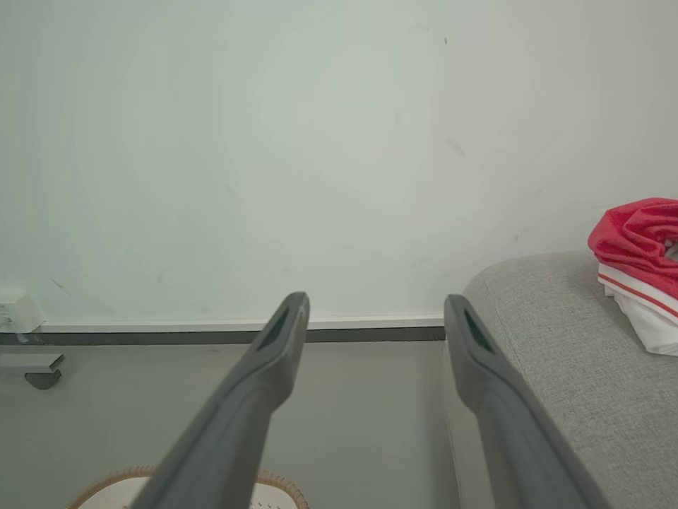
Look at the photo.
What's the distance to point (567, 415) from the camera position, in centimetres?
22.3

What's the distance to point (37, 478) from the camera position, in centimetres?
60.8

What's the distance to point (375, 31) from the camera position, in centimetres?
55.0

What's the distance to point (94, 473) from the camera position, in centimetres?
59.9

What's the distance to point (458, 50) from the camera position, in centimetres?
53.9

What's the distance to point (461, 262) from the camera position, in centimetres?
69.4

